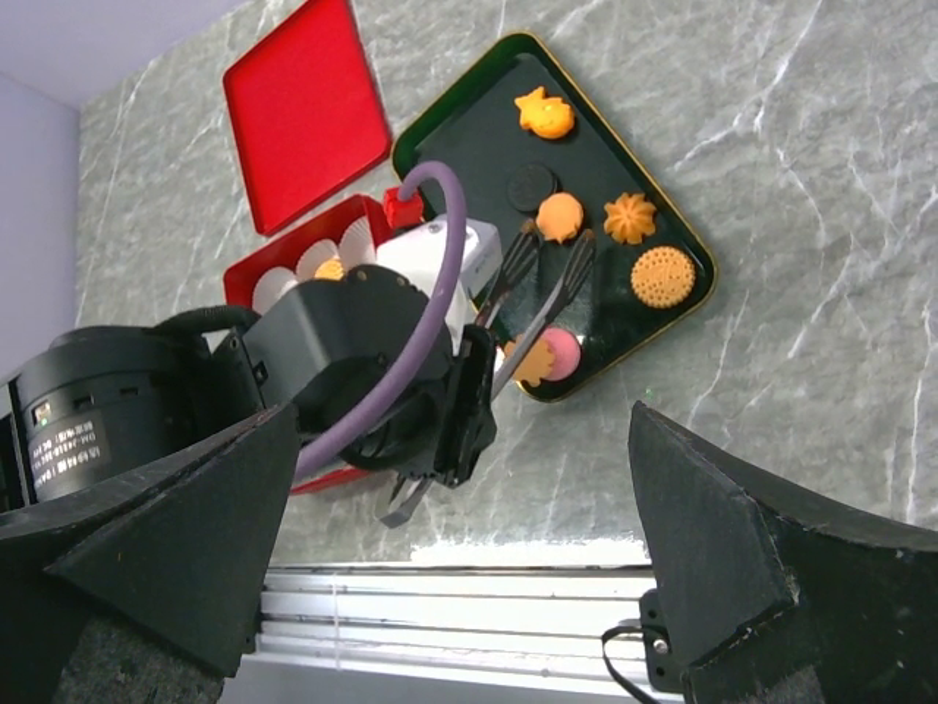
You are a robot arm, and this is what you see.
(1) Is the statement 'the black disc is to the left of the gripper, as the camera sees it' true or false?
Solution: false
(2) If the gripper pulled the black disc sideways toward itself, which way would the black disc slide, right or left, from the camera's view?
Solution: left
